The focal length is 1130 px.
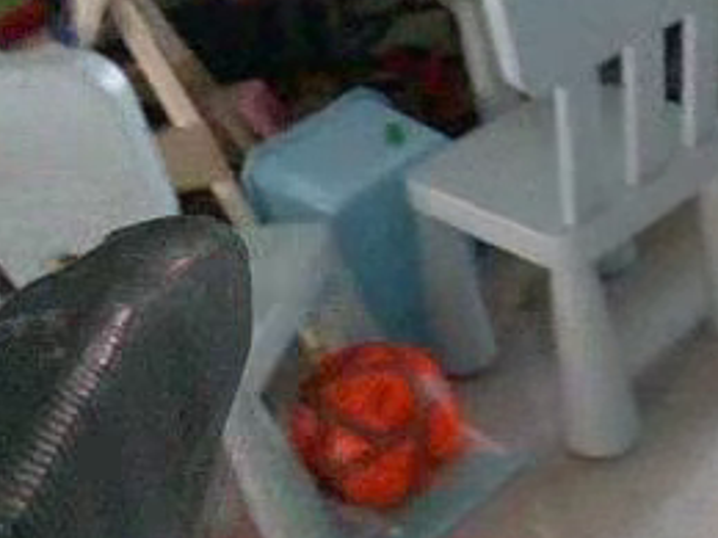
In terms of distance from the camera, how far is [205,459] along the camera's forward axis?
9.6 centimetres

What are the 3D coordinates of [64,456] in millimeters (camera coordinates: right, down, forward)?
(-17, 11, 69)

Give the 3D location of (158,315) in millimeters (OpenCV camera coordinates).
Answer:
(-14, 3, 84)

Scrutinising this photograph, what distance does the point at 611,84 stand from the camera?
43.93 inches

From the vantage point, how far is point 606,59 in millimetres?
1030

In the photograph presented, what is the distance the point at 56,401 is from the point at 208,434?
0.027 m

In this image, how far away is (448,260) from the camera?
1.324 metres

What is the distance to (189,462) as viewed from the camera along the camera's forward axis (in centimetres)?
9.1

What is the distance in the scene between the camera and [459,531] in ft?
3.944

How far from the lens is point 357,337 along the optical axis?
1.346m

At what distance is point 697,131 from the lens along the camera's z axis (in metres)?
1.150

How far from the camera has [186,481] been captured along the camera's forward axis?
9.1 centimetres

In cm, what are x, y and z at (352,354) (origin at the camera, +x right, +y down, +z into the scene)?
(-0.5, 9.2, 123.0)
